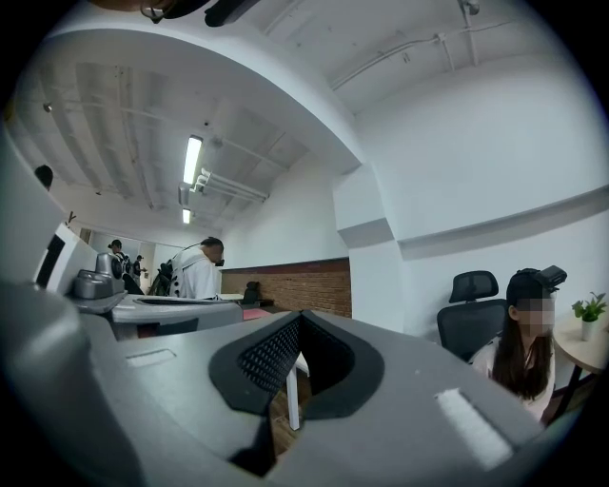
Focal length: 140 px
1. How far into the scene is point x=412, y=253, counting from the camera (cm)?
Roughly 98.6 cm.
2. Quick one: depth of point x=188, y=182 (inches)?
Somewhere near 78.2 in.
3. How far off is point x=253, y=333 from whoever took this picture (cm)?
It's roughly 6.9 cm from the lens.
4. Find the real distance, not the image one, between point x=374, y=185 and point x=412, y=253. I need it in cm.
Around 61.6 cm, point to point.
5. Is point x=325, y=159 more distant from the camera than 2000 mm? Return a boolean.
false
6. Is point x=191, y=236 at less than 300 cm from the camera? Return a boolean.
false
